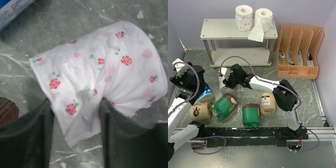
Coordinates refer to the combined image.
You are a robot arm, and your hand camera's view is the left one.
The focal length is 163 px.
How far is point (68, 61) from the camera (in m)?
0.137
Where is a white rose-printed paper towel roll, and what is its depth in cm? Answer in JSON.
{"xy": [103, 78], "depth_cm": 13.5}
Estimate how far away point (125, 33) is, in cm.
15.1
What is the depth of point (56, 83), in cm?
13.2
